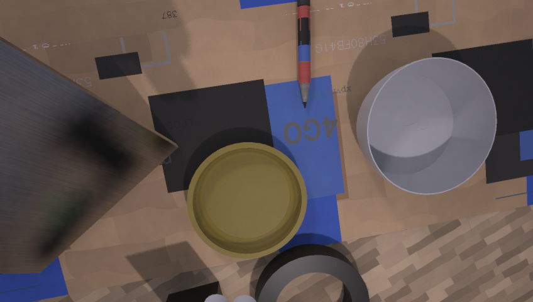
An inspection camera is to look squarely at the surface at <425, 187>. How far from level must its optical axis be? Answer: 6°.
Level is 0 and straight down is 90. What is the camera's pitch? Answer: 81°.
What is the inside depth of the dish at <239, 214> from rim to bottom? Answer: 14 mm.
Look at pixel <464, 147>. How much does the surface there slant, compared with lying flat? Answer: 78°.
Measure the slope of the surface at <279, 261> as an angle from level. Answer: 90°.
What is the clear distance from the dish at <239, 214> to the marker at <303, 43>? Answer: 47 mm.
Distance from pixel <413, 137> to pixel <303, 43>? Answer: 142 mm.
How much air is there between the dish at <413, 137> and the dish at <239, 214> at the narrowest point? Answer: 59 mm.
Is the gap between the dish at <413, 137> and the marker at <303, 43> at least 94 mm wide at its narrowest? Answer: No.
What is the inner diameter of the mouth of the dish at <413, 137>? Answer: 113 mm.
